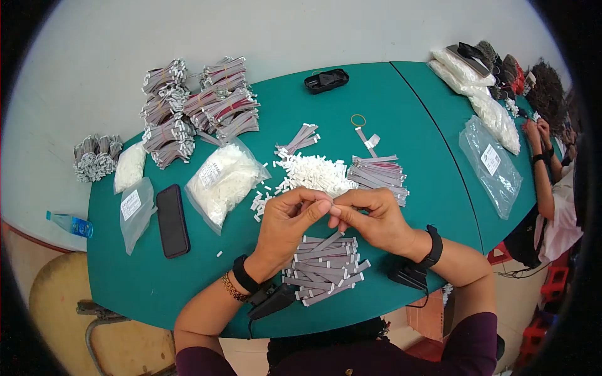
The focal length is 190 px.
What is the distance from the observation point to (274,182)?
36.3 centimetres

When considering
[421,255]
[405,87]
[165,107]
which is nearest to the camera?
[421,255]

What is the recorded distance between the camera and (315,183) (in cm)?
34.2

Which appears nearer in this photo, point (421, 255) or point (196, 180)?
point (421, 255)

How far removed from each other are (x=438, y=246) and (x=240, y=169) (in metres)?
0.364

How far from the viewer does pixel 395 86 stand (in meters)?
0.418

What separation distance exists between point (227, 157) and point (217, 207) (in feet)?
0.346

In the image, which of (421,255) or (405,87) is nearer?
(421,255)

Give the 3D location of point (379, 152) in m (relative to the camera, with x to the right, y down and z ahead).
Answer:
(0.172, -0.061, 0.359)

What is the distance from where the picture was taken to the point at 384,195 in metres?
0.207

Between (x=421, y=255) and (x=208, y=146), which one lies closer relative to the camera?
(x=421, y=255)

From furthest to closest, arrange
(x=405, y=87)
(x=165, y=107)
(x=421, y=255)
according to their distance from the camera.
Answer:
(x=405, y=87), (x=165, y=107), (x=421, y=255)

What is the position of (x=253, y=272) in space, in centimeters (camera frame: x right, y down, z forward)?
(-5.2, 11.6, 22.6)

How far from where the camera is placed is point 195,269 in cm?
30.2

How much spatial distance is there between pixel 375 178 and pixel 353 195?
5.29 inches

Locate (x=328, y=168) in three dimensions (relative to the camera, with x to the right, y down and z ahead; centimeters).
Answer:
(6.2, -2.6, 34.9)

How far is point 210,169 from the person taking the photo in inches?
13.83

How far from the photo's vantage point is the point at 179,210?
1.178 ft

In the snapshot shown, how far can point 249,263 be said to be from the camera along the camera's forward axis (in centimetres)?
23.4

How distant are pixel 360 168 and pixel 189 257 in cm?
37.5

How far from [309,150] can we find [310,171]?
51mm

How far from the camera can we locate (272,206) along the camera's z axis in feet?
0.792

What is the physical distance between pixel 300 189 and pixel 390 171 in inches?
7.88
